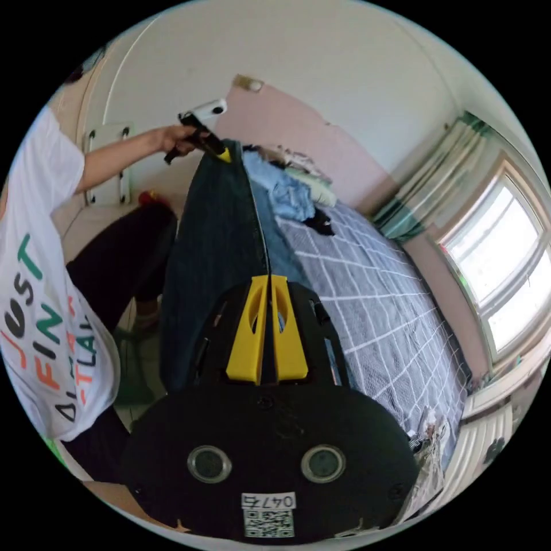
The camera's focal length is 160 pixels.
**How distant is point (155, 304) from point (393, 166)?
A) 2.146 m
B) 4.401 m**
A) 2.146 m

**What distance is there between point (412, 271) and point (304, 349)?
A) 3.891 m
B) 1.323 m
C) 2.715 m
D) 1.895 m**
D) 1.895 m

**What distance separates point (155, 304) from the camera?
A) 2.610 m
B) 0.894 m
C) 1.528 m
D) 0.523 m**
D) 0.523 m

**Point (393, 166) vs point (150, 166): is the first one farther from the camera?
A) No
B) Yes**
B) Yes

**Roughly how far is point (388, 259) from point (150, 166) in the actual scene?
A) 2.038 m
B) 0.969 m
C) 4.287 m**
A) 2.038 m

